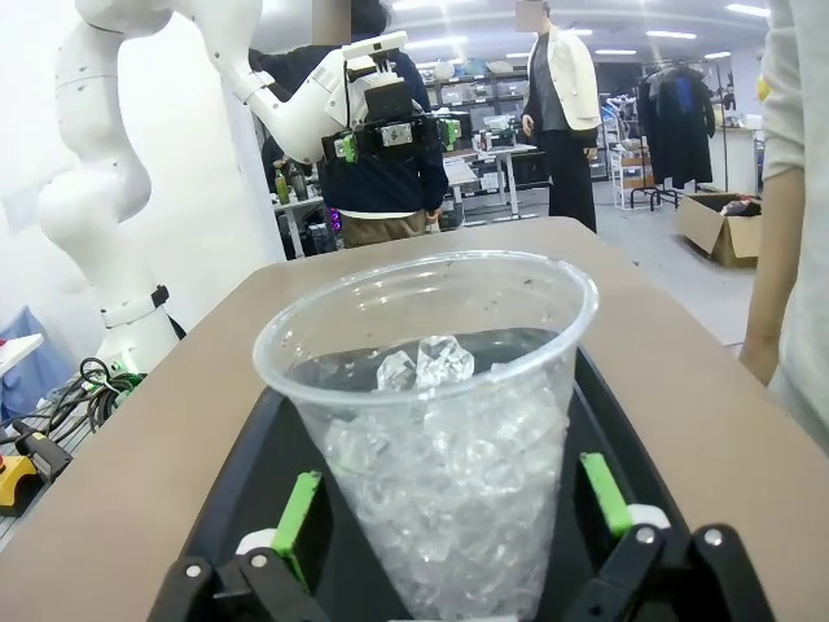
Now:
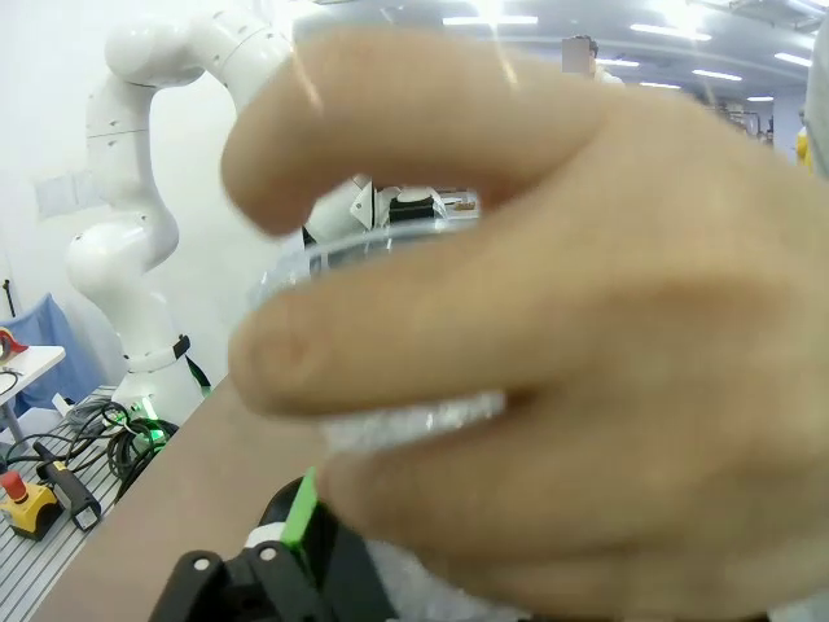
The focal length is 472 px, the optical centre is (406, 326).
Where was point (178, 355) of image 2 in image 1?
[156, 304]
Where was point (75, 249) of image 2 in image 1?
[46, 195]
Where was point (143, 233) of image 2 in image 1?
[115, 180]
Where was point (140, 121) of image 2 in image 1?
[109, 67]
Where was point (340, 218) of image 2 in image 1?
[312, 125]
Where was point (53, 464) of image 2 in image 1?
[32, 435]
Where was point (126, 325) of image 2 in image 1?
[101, 276]
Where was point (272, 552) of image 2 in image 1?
on the gripper
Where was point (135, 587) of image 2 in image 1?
[109, 503]
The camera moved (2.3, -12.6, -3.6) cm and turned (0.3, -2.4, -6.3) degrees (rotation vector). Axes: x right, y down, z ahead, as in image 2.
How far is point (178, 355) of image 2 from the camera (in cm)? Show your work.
Match in image 1: (156, 304)
Lens distortion: too large to triangulate
Depth ≈ 76.4 cm
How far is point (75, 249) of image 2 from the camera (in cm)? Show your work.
Match in image 1: (46, 195)
Lens distortion: too large to triangulate
Depth ≈ 57.8 cm
